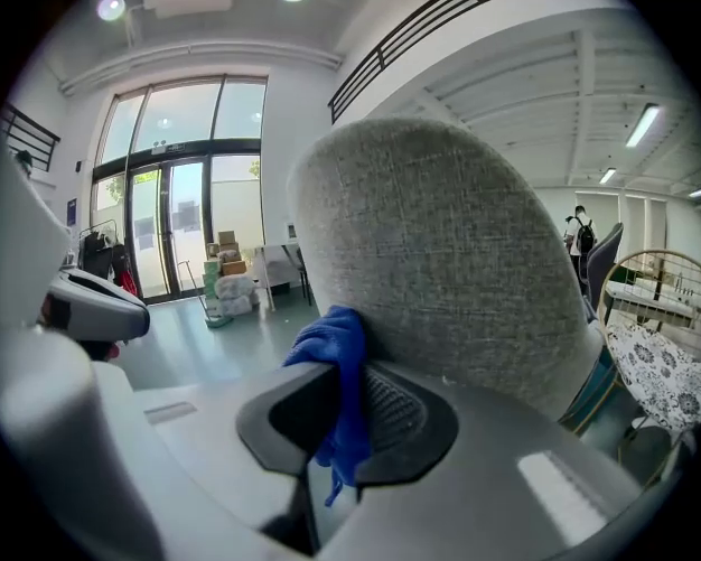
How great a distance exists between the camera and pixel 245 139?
219.7cm

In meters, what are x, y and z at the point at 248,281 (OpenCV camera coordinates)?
(-1.143, 0.015, 1.724)

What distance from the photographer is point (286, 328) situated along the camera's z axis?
1437 mm

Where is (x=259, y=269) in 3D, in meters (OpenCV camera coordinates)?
(-1.244, -0.150, 2.143)

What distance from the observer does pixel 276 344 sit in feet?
3.923

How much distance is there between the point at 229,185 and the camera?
92.49 inches

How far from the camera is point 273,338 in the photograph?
127.2 centimetres

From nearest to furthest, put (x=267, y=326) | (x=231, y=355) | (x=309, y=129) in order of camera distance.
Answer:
(x=231, y=355)
(x=267, y=326)
(x=309, y=129)

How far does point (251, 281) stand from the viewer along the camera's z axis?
1763mm

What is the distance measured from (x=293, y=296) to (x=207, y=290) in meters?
1.094

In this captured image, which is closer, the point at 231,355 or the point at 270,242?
the point at 231,355

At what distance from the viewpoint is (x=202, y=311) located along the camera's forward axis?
1.775 m

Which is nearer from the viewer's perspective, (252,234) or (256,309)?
(256,309)

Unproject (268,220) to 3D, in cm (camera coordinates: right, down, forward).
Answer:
(-138.9, -101.5, 259.5)

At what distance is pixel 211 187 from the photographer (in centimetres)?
219.3

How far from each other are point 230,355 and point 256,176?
9.684ft

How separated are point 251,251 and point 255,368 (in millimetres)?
2410

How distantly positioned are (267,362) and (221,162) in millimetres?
3343

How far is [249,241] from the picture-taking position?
2.700 metres

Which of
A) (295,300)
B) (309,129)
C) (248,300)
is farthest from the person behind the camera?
(309,129)

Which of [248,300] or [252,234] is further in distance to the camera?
[252,234]

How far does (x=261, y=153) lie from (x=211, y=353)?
2.997m

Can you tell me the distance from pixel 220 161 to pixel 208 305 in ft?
8.324
